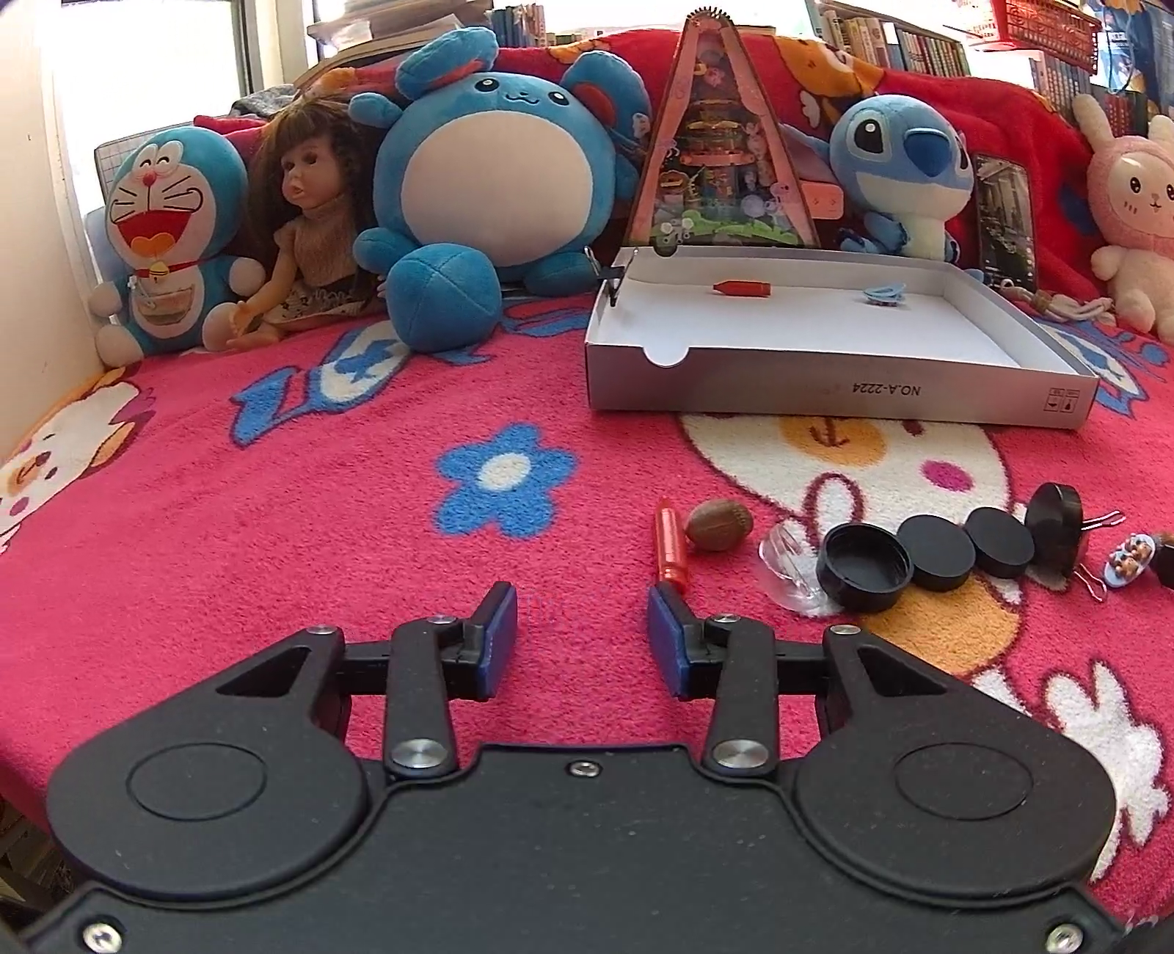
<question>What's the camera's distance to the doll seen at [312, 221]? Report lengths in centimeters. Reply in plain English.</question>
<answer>The estimated depth of the doll seen at [312, 221] from the camera is 41.4cm.</answer>
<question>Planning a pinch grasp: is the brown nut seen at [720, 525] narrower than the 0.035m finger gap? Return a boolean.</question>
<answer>True</answer>
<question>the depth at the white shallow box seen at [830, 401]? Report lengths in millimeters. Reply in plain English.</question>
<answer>The estimated depth of the white shallow box seen at [830, 401] from the camera is 244mm.</answer>
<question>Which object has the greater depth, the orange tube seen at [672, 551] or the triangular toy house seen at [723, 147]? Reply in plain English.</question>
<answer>In this photo, of the orange tube seen at [672, 551] and the triangular toy house seen at [723, 147], the more distant one is the triangular toy house.</answer>
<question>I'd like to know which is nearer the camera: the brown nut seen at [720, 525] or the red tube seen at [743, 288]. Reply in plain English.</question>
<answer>Looking at the brown nut seen at [720, 525] and the red tube seen at [743, 288], what sits nearer the lens is the brown nut.</answer>
